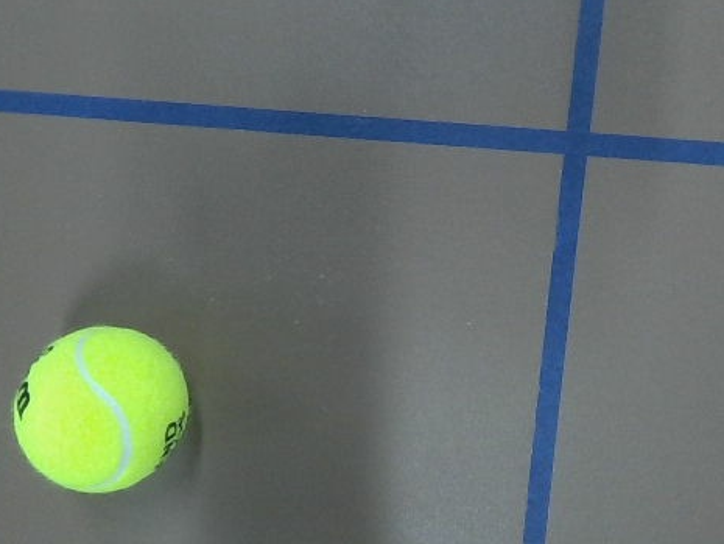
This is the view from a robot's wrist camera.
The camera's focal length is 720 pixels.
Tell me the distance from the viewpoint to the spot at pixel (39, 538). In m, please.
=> I'd say 0.354 metres.
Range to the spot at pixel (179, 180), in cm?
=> I'd say 33.4 centimetres.
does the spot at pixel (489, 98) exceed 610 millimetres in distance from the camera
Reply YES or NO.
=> NO
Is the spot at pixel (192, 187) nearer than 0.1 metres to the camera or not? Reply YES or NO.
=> NO
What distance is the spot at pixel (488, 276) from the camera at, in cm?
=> That's 32.2 centimetres.
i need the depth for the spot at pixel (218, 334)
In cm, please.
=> The spot at pixel (218, 334) sits about 33.7 centimetres away.
